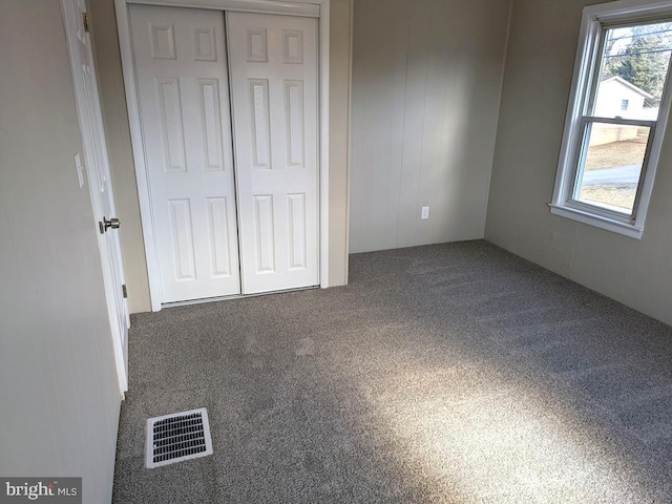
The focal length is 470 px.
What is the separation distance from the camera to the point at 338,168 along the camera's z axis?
134 inches

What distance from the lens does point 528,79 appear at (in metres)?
4.11

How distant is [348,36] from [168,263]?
1966 mm

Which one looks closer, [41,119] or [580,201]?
[41,119]

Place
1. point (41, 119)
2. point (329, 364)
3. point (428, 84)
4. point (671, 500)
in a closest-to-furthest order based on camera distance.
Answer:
point (41, 119)
point (671, 500)
point (329, 364)
point (428, 84)

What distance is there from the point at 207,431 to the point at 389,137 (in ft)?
9.97

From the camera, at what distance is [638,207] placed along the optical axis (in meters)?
3.26

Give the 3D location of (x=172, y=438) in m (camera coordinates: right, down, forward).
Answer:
(-0.71, 0.81, 2.03)

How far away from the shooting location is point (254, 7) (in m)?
2.90

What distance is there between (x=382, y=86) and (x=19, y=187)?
11.8 feet

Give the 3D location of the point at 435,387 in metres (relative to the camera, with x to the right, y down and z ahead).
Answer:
(0.52, 0.71, 2.44)

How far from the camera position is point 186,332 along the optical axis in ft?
9.71

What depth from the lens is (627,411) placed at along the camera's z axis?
7.44 feet

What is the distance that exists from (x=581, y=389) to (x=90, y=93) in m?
2.92

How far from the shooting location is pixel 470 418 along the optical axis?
7.24 ft

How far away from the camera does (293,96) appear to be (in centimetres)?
316

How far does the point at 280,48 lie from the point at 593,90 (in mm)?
2395

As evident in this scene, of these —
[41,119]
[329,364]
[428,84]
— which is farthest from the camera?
[428,84]

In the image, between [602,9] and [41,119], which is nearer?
[41,119]

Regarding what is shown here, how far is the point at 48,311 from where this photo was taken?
1033mm

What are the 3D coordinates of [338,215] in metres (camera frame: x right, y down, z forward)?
(0.02, -0.27, 3.54)

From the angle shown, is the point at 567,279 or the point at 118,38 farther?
the point at 567,279

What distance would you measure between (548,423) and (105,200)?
2.46 m
